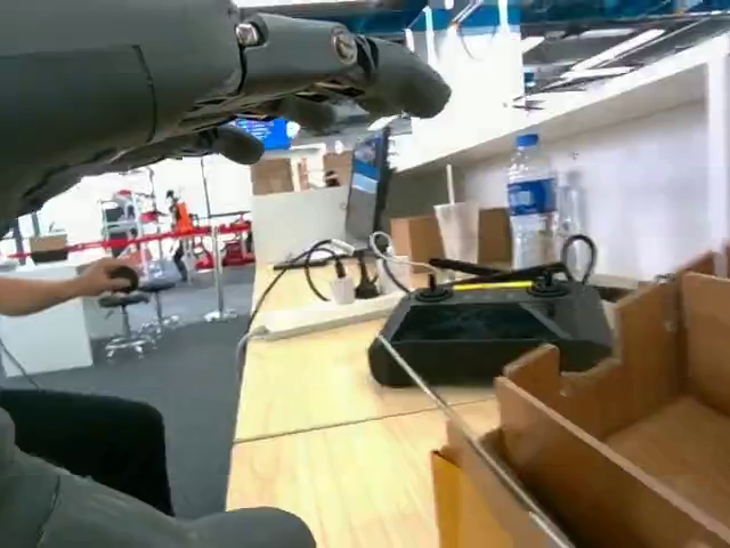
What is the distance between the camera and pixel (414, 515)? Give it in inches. It's 9.6 inches away.
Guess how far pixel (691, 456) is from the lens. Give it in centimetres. I'd say 18.5 centimetres.
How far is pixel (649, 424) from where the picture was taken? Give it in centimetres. Maybe 20.8 centimetres.
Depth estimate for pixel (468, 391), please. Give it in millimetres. It's roughly 371 millimetres from the lens.
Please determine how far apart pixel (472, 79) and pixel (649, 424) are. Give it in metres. 4.543 metres or so.
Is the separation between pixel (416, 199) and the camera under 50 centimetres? nope
